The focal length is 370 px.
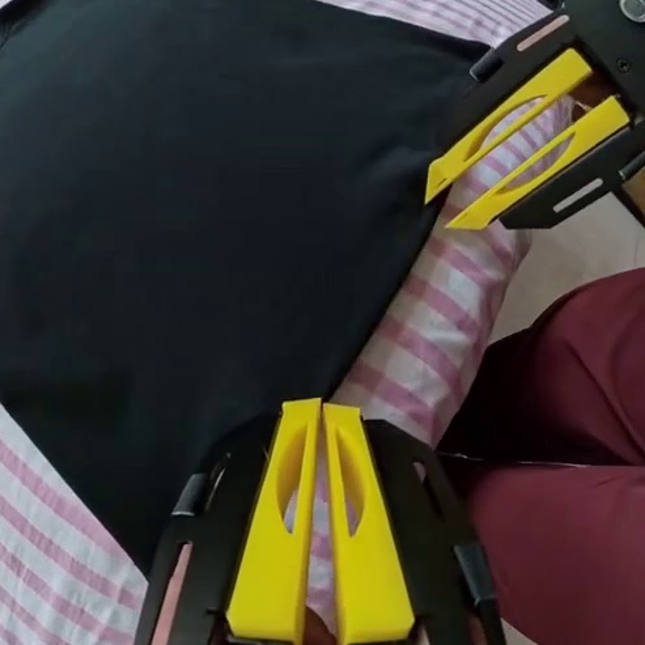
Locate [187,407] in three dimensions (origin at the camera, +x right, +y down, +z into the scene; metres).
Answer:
(-0.080, 0.048, 0.204)

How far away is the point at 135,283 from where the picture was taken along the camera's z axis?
0.729 feet

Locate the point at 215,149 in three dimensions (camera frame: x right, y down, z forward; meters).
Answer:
(-0.077, -0.131, 0.257)

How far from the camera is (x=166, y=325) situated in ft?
0.71

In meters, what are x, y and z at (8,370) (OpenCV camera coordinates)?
(-0.217, 0.021, 0.197)

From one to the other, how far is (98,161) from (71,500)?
250mm

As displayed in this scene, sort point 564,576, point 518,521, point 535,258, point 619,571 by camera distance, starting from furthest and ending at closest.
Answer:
point 535,258, point 518,521, point 564,576, point 619,571

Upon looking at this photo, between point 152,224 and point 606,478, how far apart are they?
1.265 ft

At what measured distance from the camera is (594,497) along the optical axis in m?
0.21

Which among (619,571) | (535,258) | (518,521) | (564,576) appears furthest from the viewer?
(535,258)

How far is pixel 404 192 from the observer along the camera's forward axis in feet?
0.84

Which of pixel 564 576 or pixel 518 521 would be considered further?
pixel 518 521

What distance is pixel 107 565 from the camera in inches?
6.97

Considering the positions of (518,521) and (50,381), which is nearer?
(50,381)

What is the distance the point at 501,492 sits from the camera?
11.60 inches

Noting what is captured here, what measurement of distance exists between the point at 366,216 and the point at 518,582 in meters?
0.30

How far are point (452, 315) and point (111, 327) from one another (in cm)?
22.3

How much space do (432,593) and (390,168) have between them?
0.27m

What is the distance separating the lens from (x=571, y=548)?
0.645 feet

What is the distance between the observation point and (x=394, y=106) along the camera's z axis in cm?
28.8

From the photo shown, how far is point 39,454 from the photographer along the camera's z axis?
191mm

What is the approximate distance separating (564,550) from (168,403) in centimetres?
29.8

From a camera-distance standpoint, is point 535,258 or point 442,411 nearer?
point 442,411
